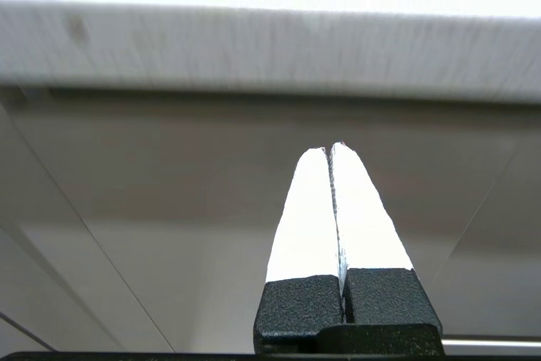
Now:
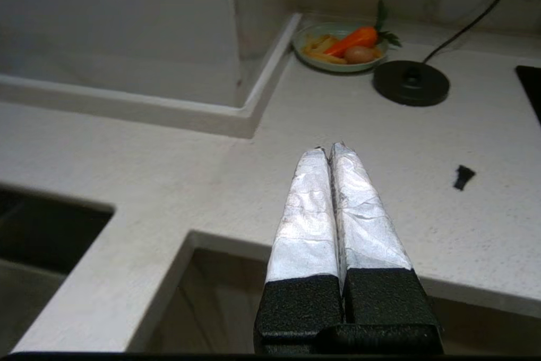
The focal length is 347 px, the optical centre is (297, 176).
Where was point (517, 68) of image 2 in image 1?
out of view
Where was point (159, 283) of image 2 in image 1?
out of view
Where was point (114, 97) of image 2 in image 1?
out of view
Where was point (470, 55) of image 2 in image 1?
out of view
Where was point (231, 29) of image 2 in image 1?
out of view
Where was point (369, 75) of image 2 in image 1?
out of view
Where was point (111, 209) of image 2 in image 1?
out of view
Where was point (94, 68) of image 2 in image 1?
out of view
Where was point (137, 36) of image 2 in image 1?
out of view
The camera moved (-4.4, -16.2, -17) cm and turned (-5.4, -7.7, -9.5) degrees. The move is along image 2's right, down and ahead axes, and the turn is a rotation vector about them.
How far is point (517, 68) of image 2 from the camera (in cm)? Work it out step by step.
Same point in image 1: out of view, so can't triangulate
Depth by eye ≈ 69.3 cm
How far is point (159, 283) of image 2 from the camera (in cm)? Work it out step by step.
Same point in image 1: out of view, so can't triangulate
Depth by eye ≈ 35.6 cm
